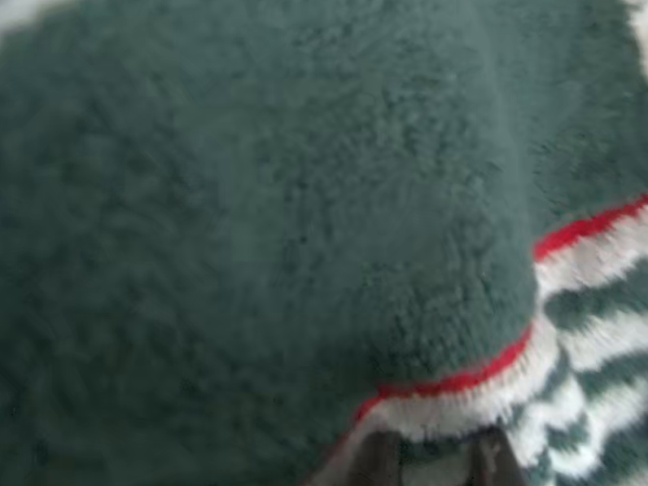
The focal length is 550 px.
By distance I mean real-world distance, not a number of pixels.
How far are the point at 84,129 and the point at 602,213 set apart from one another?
8.3cm

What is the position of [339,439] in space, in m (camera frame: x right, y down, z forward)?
(0.004, 0.028, 0.092)

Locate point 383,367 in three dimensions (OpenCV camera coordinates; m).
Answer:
(0.010, 0.018, 0.090)

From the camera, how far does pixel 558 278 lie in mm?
99

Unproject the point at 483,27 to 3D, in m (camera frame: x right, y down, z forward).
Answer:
(0.027, -0.034, 0.085)

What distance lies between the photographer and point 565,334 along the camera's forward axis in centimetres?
10.1

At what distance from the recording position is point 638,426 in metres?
0.10

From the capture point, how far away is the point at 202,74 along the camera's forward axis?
7.4 centimetres

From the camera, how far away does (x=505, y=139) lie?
86mm

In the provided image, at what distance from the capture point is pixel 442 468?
0.310ft

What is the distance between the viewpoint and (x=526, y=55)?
0.09m

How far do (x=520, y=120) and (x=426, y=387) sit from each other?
0.149ft

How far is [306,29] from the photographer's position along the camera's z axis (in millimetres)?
76

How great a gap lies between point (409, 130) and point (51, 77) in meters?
0.05

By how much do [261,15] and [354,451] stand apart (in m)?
0.06

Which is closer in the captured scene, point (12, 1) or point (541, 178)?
point (12, 1)

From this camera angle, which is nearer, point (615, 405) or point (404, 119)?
point (404, 119)

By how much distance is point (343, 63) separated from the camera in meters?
0.08

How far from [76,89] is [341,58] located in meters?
0.03

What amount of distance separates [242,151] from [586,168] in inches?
2.42
